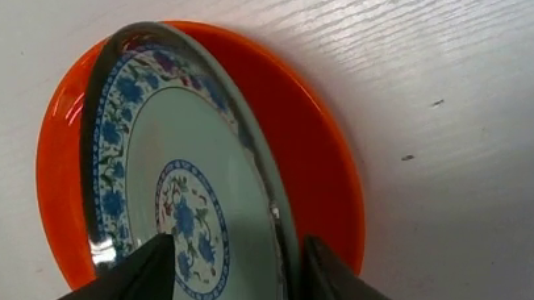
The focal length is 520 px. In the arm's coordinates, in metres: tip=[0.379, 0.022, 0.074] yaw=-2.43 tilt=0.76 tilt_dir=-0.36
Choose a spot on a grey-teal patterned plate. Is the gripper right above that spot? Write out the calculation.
Grey-teal patterned plate: pixel (175, 154)
Where the gripper would land: (245, 241)
Error right in the image: about -0.030 m
Error up in the image: about 0.022 m
Image right, in the arm's axes = (cos(yaw), sin(yaw)) = (cos(-2.43), sin(-2.43)) = (-0.757, -0.653)
Image up, in the arm's axes = (-sin(yaw), cos(yaw)) = (0.653, -0.757)
Move = error right * image right + error up * image up = -0.030 * (-0.757, -0.653) + 0.022 * (0.653, -0.757) = (0.037, 0.003) m
Target = tip + move = (0.379, 0.022) + (0.037, 0.003) = (0.416, 0.025) m
Length of the move = sqrt(0.037^2 + 0.003^2) = 0.037 m
Lined up (within 0.02 m)? 0.037 >= 0.02, so no
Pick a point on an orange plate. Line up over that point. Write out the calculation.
Orange plate: pixel (307, 142)
Where the gripper would land: (245, 241)
Error right in the image: about 0.003 m
Error up in the image: about 0.024 m
Image right, in the arm's axes = (cos(yaw), sin(yaw)) = (cos(-2.43), sin(-2.43)) = (-0.757, -0.653)
Image up, in the arm's axes = (-sin(yaw), cos(yaw)) = (0.653, -0.757)
Move = error right * image right + error up * image up = 0.003 * (-0.757, -0.653) + 0.024 * (0.653, -0.757) = (0.013, -0.020) m
Target = tip + move = (0.379, 0.022) + (0.013, -0.020) = (0.392, 0.002) m
Length of the move = sqrt(0.013^2 + (-0.020)^2) = 0.024 m
Lined up already (within 0.02 m)? 0.024 >= 0.02, so no
